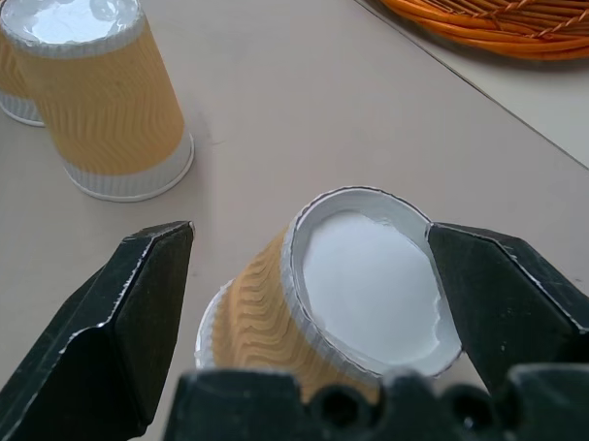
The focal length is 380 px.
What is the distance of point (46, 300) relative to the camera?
16.4 cm

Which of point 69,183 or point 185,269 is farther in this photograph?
point 69,183

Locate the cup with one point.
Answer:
[271, 313]

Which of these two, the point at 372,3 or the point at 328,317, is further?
the point at 372,3

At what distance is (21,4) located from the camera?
0.481 feet

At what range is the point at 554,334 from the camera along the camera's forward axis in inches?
2.46

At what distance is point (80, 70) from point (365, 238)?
12.5 centimetres

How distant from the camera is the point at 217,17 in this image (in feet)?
0.946

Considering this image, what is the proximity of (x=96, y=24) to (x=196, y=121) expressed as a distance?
8.9 cm

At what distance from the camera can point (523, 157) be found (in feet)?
0.794

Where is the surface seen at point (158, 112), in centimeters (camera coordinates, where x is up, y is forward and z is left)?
(5.0, 17.8, 6.3)

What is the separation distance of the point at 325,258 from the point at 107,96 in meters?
0.117

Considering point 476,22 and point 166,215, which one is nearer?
point 166,215

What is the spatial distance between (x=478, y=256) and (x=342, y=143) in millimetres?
161

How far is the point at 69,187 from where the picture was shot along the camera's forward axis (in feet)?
0.643

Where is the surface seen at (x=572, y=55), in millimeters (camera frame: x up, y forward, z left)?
(120, 281, -201)

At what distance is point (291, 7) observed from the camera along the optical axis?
1.002 feet

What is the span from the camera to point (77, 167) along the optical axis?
186 millimetres
